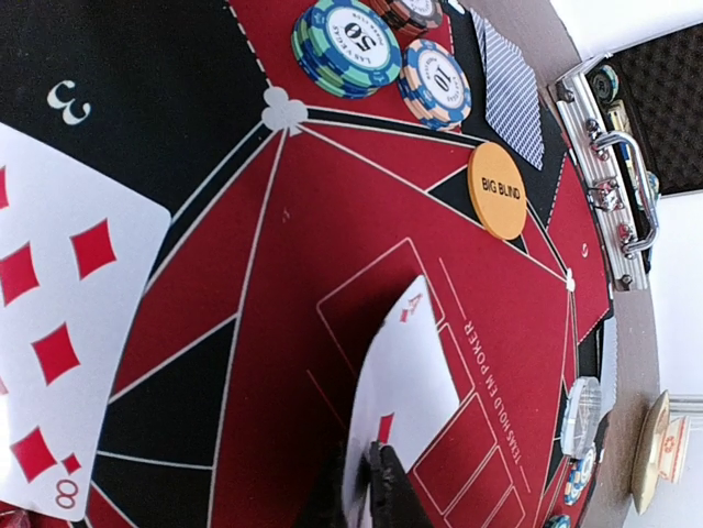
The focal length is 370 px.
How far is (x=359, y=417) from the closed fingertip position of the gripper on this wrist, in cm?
1.3

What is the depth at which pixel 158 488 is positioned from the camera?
0.073 m

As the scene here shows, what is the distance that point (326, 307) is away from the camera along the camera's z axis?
109mm

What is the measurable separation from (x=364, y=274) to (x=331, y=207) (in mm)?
24

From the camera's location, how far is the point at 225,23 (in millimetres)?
97

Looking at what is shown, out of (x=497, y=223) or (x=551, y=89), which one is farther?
(x=551, y=89)

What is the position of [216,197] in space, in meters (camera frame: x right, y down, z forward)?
(-0.037, -0.017, 0.093)

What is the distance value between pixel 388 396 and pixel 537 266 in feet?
0.415

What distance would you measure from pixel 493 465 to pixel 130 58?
0.704 feet

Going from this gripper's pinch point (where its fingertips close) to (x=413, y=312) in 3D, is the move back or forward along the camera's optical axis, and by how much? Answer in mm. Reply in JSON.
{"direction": "forward", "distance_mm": 33}

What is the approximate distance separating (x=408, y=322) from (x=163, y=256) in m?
0.078

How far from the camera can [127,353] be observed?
0.246ft

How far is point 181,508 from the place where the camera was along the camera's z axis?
0.248 feet

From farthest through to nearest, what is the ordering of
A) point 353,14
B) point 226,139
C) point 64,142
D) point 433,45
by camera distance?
1. point 433,45
2. point 353,14
3. point 226,139
4. point 64,142

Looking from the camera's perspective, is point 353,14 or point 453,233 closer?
point 353,14

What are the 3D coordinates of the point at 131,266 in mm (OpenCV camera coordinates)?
(-54, 1, 78)

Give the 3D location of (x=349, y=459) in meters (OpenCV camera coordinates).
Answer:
(-0.002, 0.048, 0.081)

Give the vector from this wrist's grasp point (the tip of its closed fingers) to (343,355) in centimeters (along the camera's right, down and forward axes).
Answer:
(-0.6, -2.6, 1.9)

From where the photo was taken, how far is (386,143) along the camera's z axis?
13.1cm

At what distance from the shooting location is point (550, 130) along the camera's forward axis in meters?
0.231

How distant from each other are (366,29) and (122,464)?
0.511 ft

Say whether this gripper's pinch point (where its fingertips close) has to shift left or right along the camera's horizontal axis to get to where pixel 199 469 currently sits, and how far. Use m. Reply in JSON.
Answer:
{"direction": "left", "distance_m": 0.043}

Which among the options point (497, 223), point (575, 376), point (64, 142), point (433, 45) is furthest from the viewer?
point (575, 376)

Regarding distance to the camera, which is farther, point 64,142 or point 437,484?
point 437,484

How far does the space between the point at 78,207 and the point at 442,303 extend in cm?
12.3

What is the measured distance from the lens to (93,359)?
0.070m

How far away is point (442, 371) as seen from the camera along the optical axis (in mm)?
134
